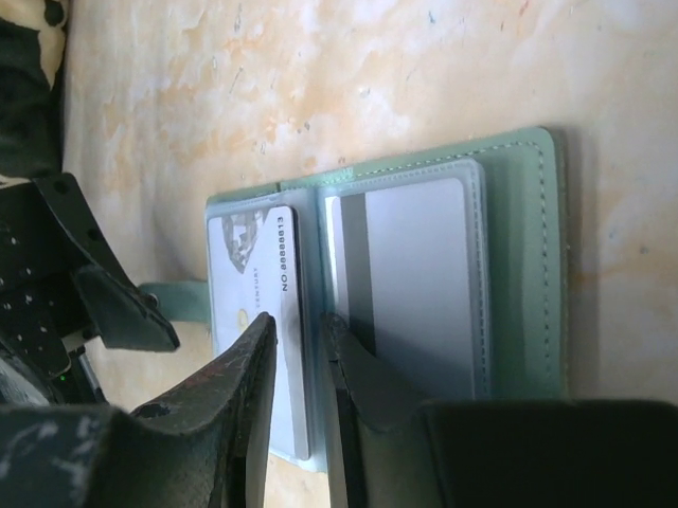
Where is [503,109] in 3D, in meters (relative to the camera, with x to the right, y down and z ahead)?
(0.037, -0.033, 0.107)

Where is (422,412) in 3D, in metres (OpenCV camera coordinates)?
(0.007, 0.014, 0.041)

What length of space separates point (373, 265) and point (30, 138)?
1.473ft

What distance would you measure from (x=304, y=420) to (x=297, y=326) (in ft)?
0.10

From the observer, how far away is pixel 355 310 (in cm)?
13.3

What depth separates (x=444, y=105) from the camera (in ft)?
0.39

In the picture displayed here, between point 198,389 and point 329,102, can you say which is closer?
point 198,389

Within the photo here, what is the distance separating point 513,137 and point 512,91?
1.1cm

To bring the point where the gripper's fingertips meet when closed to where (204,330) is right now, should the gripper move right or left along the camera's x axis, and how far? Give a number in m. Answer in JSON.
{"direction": "left", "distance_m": 0.056}

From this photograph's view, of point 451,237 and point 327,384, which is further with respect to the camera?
point 327,384

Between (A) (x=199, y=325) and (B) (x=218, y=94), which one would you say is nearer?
(B) (x=218, y=94)

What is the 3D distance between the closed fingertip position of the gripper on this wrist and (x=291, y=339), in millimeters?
8

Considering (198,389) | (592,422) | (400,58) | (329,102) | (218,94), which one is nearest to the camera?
(592,422)

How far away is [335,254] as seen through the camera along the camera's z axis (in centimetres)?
13.7

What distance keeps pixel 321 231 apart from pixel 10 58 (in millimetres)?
392

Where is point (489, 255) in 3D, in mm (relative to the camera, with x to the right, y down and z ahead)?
(34, 0, 107)

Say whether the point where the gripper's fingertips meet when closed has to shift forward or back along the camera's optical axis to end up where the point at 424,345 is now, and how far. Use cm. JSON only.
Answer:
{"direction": "back", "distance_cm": 3.3}

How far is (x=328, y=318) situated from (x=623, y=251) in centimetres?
7.6

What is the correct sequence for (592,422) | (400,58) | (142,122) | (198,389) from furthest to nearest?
(142,122)
(400,58)
(198,389)
(592,422)

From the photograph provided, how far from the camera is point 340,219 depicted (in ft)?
0.44

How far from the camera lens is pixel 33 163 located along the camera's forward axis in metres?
0.44

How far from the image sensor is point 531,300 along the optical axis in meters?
0.10

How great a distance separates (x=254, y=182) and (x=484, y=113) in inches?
4.08

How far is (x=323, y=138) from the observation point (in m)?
0.15

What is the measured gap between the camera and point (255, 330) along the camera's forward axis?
123 mm

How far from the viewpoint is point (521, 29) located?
0.335 ft

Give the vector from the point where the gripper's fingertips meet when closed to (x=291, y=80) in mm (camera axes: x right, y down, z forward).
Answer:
(-4, -84, 16)
